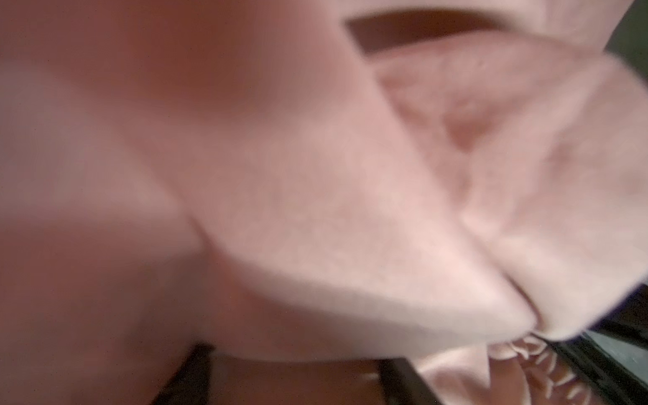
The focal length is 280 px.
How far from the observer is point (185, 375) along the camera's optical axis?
74 millimetres

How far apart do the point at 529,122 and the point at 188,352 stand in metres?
0.103

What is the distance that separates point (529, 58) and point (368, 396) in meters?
0.087

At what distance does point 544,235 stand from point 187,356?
0.102m

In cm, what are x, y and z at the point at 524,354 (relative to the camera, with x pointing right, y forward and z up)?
(6.5, 10.1, -4.7)

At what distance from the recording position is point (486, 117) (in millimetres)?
62

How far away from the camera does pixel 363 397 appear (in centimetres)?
8.3

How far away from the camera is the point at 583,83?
0.062 metres

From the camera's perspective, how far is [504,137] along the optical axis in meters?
0.062

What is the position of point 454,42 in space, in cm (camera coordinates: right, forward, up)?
(2.6, 6.1, 3.1)

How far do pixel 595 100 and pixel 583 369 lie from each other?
0.086 m

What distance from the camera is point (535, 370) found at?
0.103 metres

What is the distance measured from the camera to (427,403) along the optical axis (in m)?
0.068

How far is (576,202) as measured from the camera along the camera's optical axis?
7.0 cm

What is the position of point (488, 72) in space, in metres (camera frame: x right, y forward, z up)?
(0.033, 0.061, 0.025)

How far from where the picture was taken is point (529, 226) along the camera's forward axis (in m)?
0.074

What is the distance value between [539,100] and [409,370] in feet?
0.224
